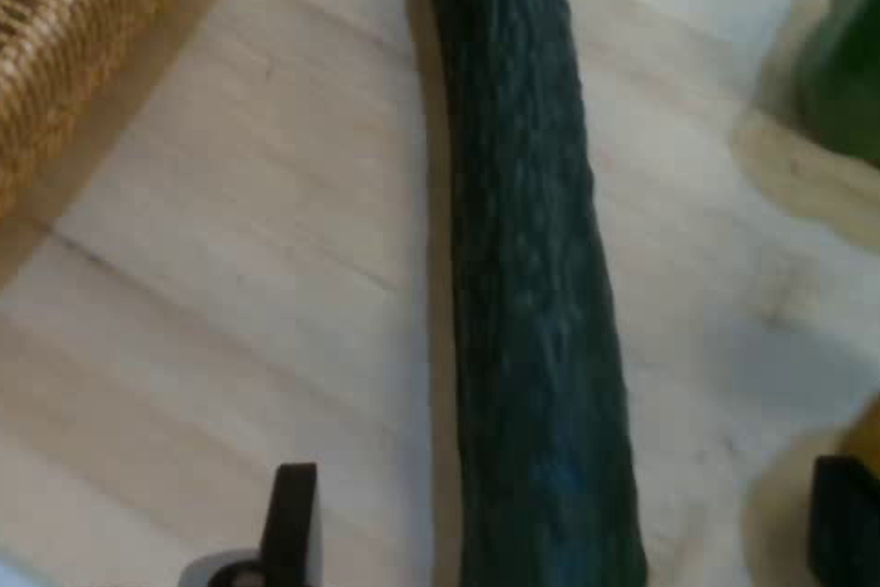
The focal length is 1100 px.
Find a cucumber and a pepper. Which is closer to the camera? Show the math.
Cucumber: at (554, 555), depth: about 21.9 cm
Pepper: at (869, 59), depth: about 24.9 cm
Comparison: 21.9 < 24.9
Closer: cucumber
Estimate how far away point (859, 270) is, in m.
0.282
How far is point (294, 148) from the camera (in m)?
0.294
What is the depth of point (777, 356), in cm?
27.3
